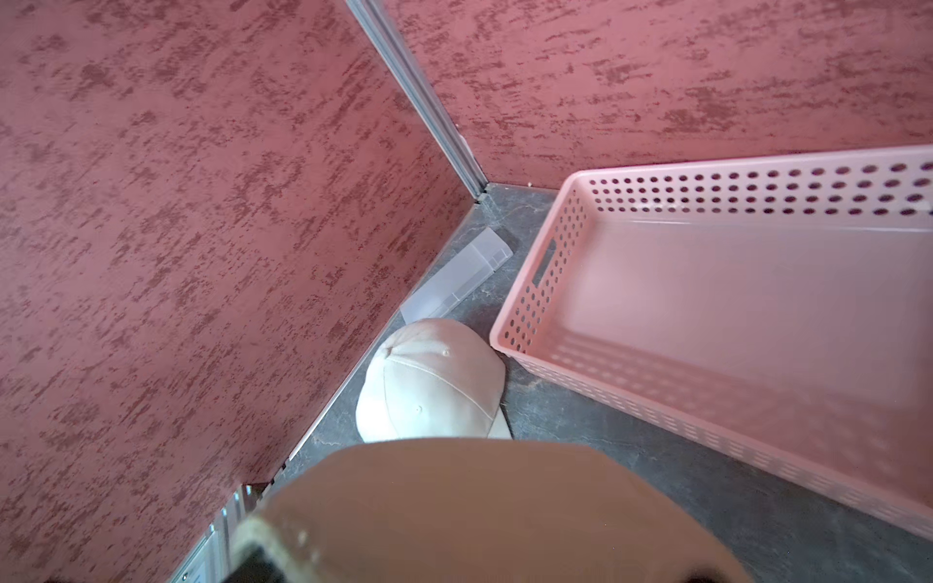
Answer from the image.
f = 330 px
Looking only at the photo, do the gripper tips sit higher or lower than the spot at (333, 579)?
higher

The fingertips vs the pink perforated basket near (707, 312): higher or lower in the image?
lower

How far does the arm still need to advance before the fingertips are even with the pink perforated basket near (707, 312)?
~22.9 cm

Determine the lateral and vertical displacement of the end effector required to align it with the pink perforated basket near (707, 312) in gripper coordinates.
right 25.2 cm, then down 8.6 cm

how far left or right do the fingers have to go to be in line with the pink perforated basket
right 25.2 cm

